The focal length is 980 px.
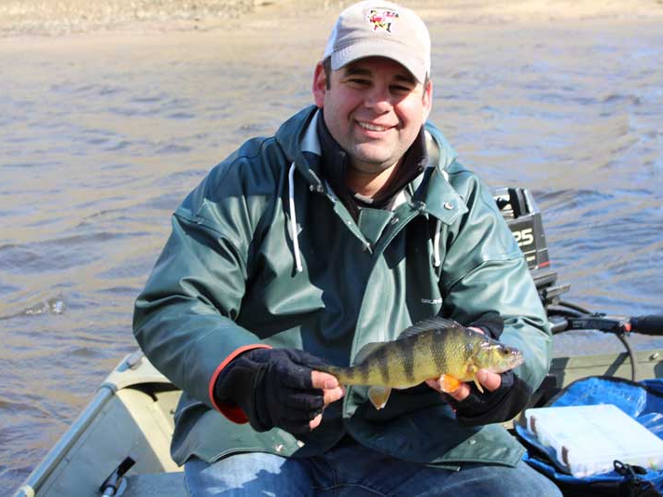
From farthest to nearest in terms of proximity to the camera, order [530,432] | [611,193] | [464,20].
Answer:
[464,20] > [611,193] > [530,432]

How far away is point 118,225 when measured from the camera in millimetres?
10500

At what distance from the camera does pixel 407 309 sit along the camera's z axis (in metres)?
3.34

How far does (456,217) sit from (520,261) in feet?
1.05

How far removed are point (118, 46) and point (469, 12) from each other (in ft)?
40.6

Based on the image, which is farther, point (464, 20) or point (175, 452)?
point (464, 20)

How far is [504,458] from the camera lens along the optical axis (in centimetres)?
313

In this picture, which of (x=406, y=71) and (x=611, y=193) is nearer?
(x=406, y=71)

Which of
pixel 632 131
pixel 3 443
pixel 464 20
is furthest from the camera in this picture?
pixel 464 20

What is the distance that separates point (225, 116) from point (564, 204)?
747cm

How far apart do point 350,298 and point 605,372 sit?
7.23 feet

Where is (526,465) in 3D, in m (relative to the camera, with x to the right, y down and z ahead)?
(0.63, 0.70, 3.18)

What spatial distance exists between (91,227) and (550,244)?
4768 mm

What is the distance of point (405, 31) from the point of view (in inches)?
128

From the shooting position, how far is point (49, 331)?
25.8ft

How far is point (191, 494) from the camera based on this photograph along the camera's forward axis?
3.02 meters

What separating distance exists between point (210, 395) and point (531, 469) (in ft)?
3.50

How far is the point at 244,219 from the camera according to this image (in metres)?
3.26

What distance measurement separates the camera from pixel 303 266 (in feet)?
10.8

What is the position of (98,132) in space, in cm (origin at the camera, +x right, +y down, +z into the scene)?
(-378, -187, 1590)

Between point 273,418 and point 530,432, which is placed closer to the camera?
point 273,418

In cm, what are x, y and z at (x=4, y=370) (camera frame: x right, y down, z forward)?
(-240, 90, 720)

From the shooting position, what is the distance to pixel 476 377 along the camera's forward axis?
2.90 meters
